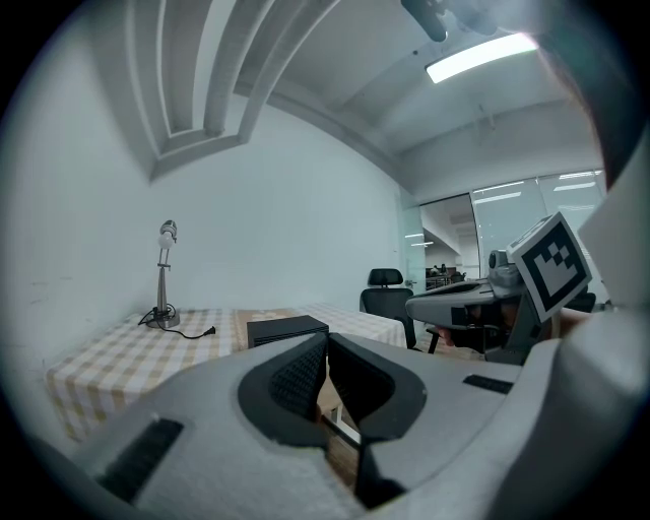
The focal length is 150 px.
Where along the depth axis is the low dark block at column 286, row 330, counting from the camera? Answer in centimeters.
Roughly 36.5 cm from the viewpoint.

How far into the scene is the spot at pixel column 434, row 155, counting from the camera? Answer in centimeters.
I'd say 208.0 cm.

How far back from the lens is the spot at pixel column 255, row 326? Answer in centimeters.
Maybe 36.9 cm.

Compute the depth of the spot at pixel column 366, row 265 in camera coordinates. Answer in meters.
1.494 m or so.

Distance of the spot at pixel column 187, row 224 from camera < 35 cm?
No

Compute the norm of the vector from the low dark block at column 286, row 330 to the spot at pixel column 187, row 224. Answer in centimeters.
Roughly 81.2 cm.

